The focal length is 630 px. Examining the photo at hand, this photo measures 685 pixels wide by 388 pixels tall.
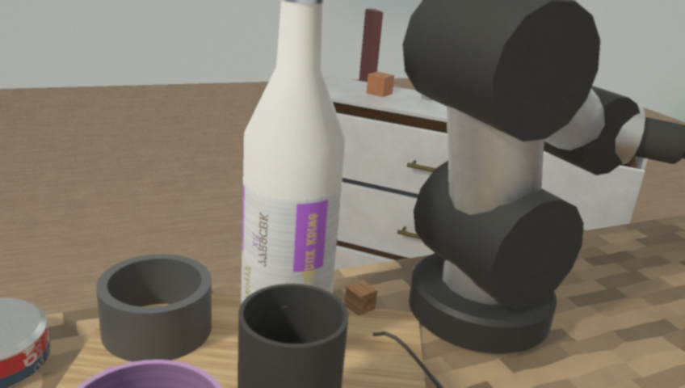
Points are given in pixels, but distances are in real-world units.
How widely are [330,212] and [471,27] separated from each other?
16.8 centimetres

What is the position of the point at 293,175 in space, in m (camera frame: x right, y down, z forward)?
(-0.035, -0.013, 0.448)

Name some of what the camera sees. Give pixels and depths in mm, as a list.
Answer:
- cube [360,297]: 583 mm
- mug [292,325]: 445 mm

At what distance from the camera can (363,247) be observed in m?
1.857

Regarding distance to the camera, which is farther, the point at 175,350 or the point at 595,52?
the point at 175,350

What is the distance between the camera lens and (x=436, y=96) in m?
0.512

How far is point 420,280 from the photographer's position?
0.591m

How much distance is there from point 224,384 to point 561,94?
1.105 ft

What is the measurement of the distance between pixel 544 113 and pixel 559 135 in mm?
220

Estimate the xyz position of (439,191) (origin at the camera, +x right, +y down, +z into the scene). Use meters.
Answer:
(0.087, -0.002, 0.571)

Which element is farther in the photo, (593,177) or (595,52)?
(593,177)

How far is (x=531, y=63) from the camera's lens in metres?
0.441

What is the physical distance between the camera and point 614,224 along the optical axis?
1.384 m

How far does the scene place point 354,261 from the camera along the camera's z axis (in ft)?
5.310

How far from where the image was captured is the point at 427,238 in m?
0.589

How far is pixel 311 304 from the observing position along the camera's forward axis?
0.436m

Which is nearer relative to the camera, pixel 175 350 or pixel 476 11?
pixel 476 11

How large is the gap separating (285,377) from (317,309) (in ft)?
0.215
